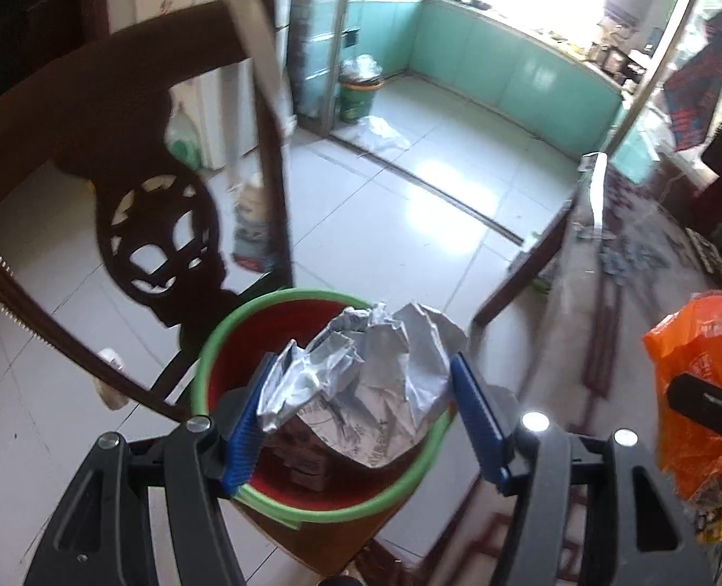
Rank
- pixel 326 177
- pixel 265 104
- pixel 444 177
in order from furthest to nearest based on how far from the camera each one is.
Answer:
pixel 444 177, pixel 326 177, pixel 265 104

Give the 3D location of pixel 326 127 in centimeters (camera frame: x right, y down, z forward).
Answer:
(-18.7, -87.1, 158.0)

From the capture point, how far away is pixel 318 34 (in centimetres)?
120.5

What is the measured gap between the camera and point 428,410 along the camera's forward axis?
0.327 ft

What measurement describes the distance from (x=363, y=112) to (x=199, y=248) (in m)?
1.623

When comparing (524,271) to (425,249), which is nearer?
(524,271)

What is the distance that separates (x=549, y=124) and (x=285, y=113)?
8.261 ft

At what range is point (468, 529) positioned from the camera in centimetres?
19.8

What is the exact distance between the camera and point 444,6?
5.684 ft

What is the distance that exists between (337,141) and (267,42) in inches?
56.66

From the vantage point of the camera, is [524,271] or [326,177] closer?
[524,271]

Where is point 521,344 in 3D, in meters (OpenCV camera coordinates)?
(0.596, 0.198, 1.119)

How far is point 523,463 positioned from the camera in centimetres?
6.4

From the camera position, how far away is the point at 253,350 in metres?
0.370

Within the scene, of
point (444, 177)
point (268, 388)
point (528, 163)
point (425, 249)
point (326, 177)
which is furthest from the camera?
point (528, 163)

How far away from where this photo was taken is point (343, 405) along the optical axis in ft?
0.337

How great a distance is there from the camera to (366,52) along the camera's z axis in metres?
1.749

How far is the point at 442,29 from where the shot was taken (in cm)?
189.9

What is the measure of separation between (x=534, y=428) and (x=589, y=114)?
2.701m

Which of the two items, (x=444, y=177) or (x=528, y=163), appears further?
(x=528, y=163)

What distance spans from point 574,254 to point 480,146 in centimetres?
176.6

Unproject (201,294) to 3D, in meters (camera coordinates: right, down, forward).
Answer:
(-0.227, 0.004, 0.433)

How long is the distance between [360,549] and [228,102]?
0.678 metres
